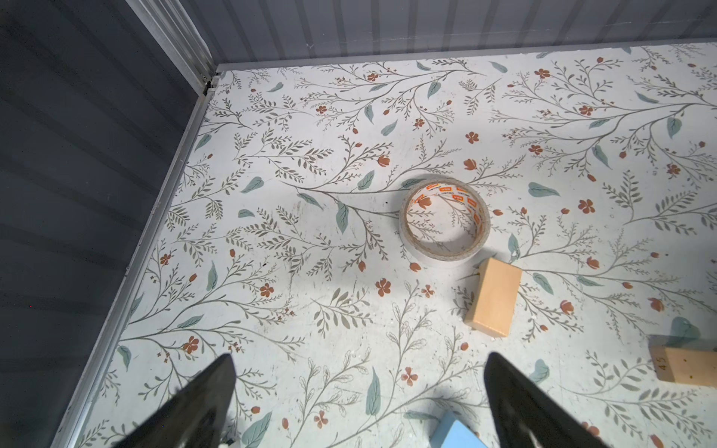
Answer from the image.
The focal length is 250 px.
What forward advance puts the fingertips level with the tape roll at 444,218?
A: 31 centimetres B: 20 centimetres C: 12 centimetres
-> B
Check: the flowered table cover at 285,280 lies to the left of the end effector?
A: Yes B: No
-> A
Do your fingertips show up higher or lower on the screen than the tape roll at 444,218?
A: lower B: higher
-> A
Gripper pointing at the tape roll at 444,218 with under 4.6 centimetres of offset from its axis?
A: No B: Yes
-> A
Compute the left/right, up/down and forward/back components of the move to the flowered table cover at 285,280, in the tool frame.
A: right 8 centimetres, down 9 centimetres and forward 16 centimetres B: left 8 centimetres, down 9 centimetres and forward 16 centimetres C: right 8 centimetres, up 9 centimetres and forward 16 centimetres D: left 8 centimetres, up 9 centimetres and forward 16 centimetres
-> B
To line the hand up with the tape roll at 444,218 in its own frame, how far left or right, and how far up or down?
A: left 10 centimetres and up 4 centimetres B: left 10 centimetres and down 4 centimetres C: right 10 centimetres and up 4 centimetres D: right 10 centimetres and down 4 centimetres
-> D
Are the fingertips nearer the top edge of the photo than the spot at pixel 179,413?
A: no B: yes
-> B
